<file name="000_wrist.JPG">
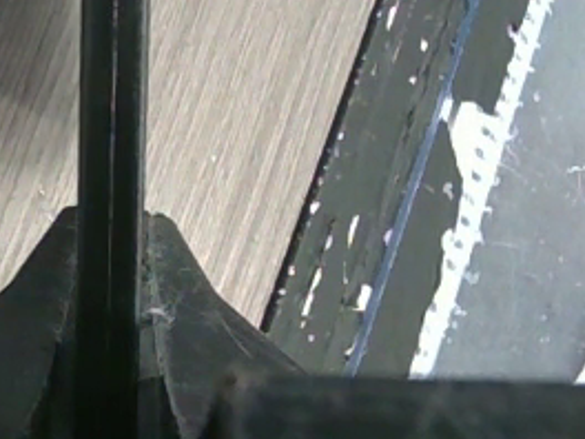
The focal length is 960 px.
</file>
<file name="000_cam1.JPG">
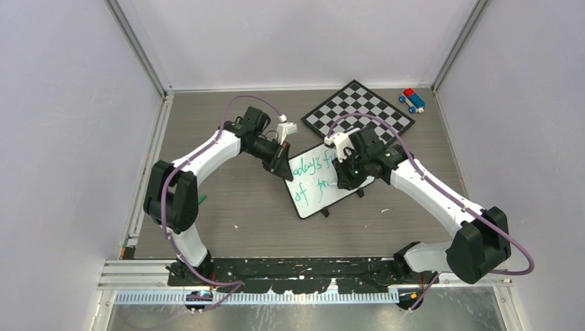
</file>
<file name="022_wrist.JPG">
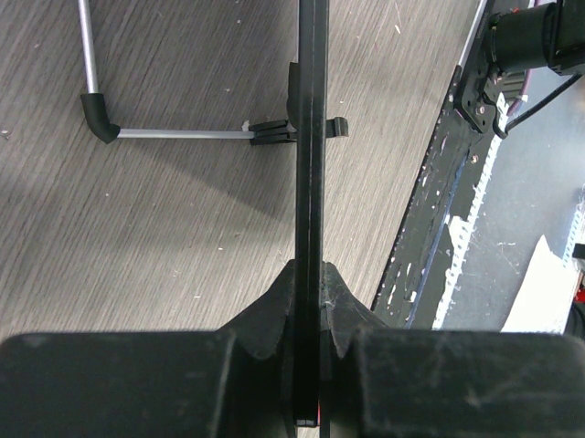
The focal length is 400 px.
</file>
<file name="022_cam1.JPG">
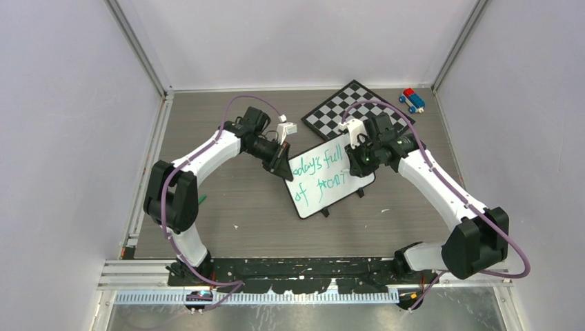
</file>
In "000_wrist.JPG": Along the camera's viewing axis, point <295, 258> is 39.6 centimeters out.
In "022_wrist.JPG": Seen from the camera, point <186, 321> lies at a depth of 25.9 centimeters.
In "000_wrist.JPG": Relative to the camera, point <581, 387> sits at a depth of 3.8 centimeters.
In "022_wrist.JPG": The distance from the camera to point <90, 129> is 21.3 centimeters.
